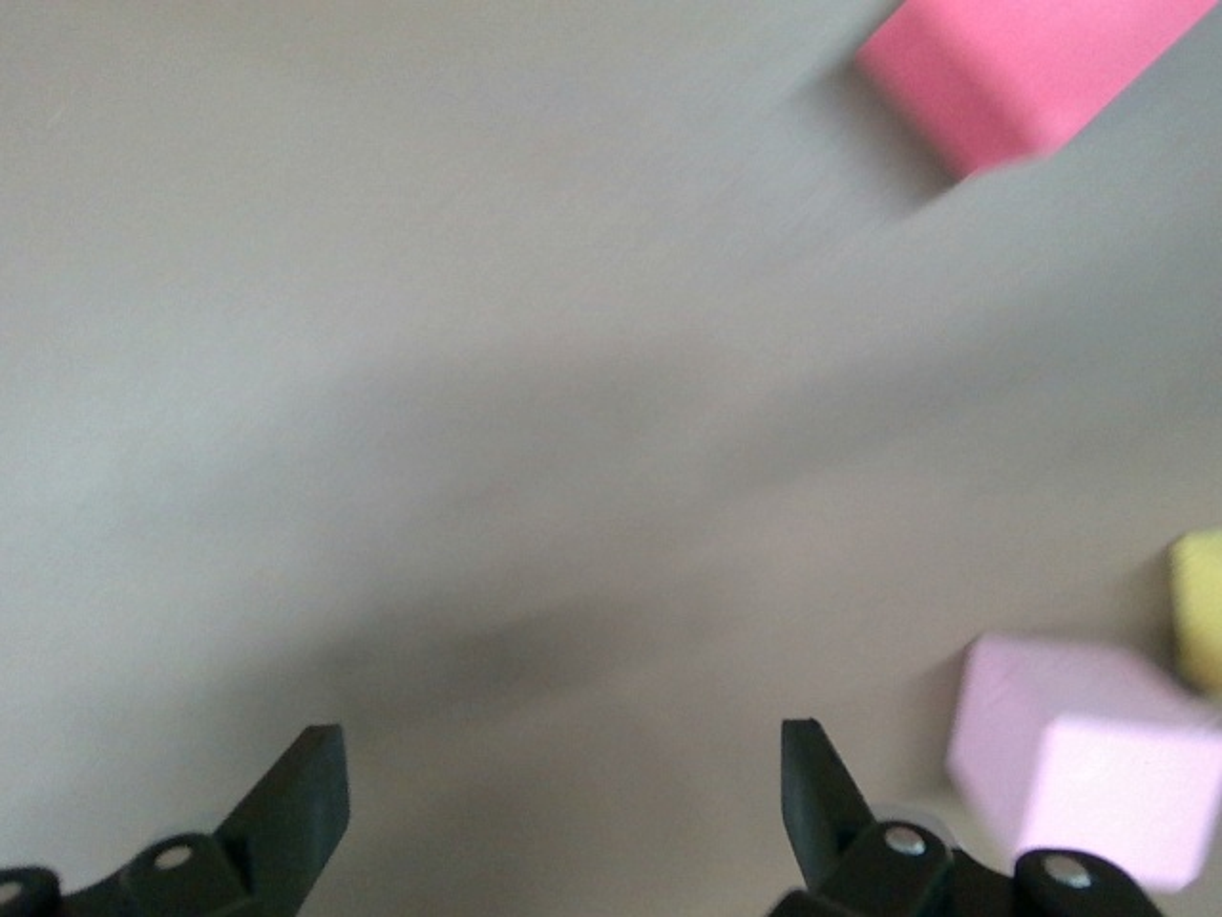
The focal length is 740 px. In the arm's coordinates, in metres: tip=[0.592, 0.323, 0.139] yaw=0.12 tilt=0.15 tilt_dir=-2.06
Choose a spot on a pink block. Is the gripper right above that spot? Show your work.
Pink block: at (999, 81)
Spot straight below the gripper: (615, 525)
Offset right in the image ≈ 0.113 m
Offset up in the image ≈ 0.151 m
Image right, in the arm's axes = (cos(yaw), sin(yaw)) = (cos(0.12), sin(0.12)) = (0.993, 0.120)
Image up, in the arm's axes = (-sin(yaw), cos(yaw)) = (-0.120, 0.993)
Move = offset right × image right + offset up × image up = 0.113 × (0.993, 0.120) + 0.151 × (-0.120, 0.993) = (0.094, 0.164) m
New position = tip + move = (0.592, 0.323) + (0.094, 0.164) = (0.686, 0.487) m
Length of the move = √(0.094² + 0.164²) = 0.189 m
Lined up (within 0.02 m)? 0.189 ≥ 0.02, so no
